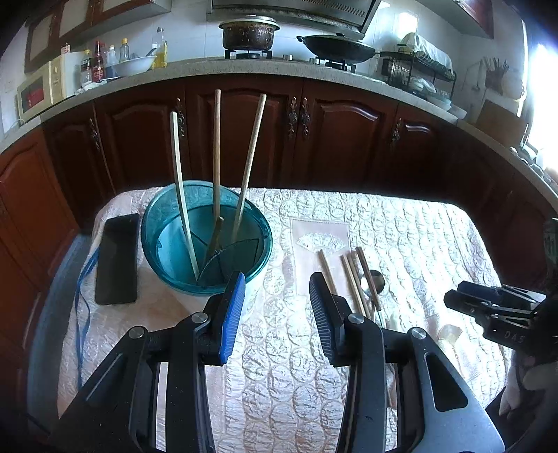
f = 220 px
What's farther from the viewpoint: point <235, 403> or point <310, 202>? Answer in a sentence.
My answer is point <310, 202>.
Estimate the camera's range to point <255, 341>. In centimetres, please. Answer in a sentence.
Its depth is about 23.0 cm.
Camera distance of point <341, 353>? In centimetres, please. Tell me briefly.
6.8 cm from the camera.
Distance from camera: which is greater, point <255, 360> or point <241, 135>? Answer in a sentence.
It would be point <241, 135>.
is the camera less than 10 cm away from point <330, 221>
no
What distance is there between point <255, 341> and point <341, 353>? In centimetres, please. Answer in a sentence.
The distance is about 19.2 cm.
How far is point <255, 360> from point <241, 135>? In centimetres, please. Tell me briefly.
~71.1 cm
